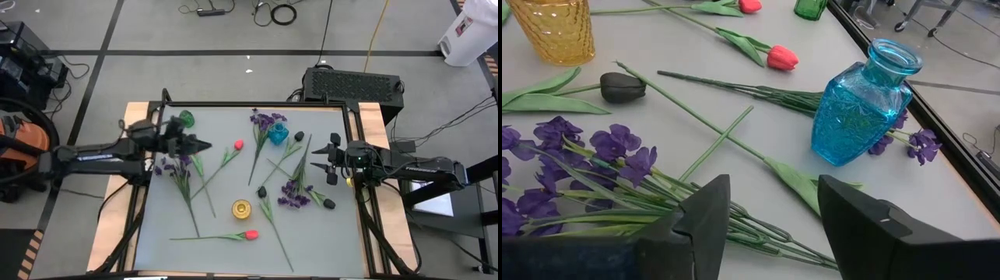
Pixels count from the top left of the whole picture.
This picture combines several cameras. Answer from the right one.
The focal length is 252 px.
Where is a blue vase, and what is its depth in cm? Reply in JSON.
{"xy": [861, 105], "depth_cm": 21.4}
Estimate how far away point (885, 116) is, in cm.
20.8
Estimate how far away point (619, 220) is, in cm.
17.1
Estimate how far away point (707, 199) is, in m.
0.079
